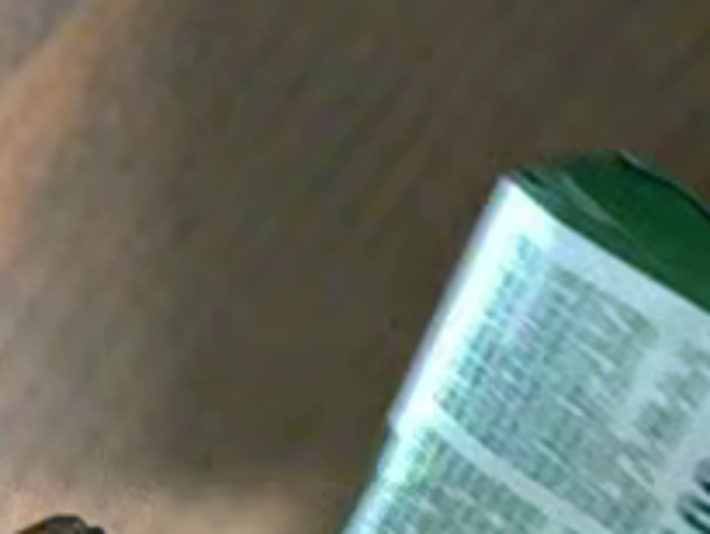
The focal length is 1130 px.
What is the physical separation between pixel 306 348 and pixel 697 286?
5.9 cm

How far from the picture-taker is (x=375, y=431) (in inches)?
4.88

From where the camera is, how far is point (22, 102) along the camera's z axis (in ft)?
0.468

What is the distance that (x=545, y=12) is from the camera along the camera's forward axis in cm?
10.8

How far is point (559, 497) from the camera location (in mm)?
81

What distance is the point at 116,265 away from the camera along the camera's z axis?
0.455ft

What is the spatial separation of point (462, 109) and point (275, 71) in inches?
0.87

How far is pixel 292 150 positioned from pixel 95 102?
26 mm

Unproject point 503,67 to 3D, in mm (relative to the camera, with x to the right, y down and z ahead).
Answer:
(15, -20, 111)

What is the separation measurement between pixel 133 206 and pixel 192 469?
3.0 centimetres

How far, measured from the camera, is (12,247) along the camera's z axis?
14.6 centimetres

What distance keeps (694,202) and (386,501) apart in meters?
0.038

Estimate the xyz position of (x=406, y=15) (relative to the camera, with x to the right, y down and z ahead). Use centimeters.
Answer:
(0.6, -2.6, 11.6)

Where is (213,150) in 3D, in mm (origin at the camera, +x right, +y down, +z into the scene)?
(-14, -13, 130)

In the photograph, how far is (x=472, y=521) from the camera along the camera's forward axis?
0.085 metres

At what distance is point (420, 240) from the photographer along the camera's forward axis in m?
0.118

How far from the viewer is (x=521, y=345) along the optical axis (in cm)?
8.1
